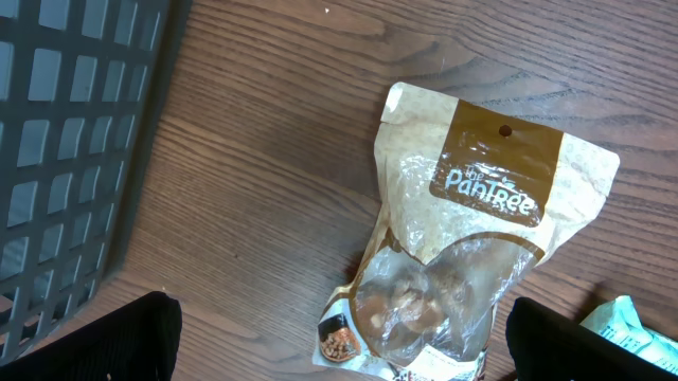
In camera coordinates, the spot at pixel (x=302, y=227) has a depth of 29 centimetres.
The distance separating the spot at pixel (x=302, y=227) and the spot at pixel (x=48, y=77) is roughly 19 centimetres.
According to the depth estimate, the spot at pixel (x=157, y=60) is 25 centimetres from the camera.
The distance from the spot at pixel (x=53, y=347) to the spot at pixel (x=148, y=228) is 29 centimetres.
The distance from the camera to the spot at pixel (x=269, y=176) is 28 centimetres.
